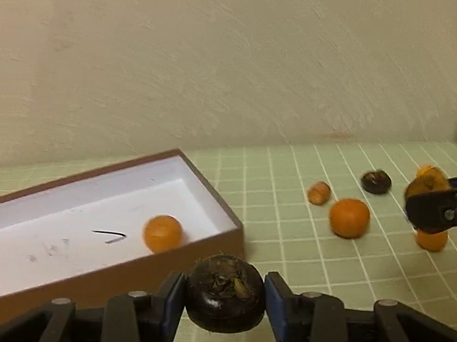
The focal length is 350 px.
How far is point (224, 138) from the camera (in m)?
0.592
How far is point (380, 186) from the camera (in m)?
0.410
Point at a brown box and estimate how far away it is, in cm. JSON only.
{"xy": [29, 247], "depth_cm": 36.9}
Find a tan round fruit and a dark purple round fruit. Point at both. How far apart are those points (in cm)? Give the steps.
Tan round fruit: at (162, 231), depth ≈ 33.4 cm
Dark purple round fruit: at (225, 296), depth ≈ 13.8 cm
Gap across the image ≈ 6.2 cm
Depth gap = 33.4 − 13.8 = 19.6 cm
Straight-line distance = √(gap across the image² + depth gap²) = √(6.2² + 19.6²) = 20.6 cm
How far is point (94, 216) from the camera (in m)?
0.421
